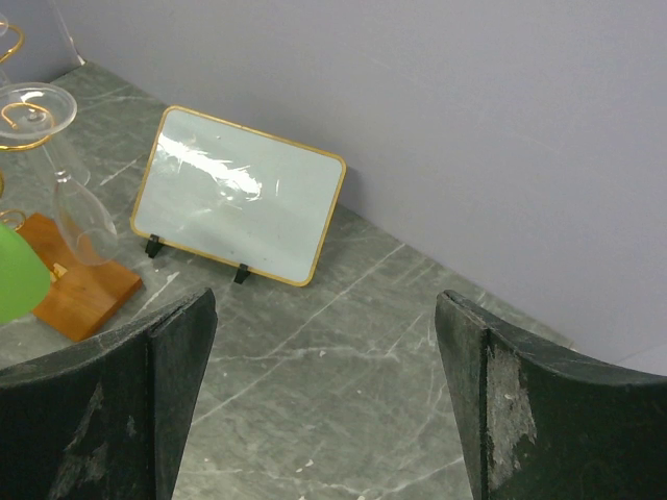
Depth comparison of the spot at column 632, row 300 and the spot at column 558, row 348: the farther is the spot at column 632, row 300.
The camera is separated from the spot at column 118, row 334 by 3.8 inches.
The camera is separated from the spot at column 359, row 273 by 27.1 inches.
